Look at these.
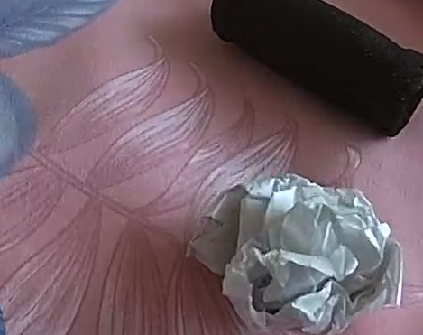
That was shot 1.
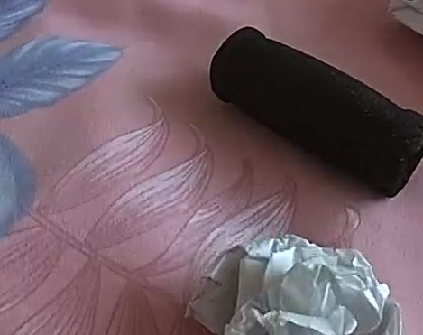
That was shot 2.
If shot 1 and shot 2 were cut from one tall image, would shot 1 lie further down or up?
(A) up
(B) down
B

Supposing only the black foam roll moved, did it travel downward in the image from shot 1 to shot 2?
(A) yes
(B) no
A

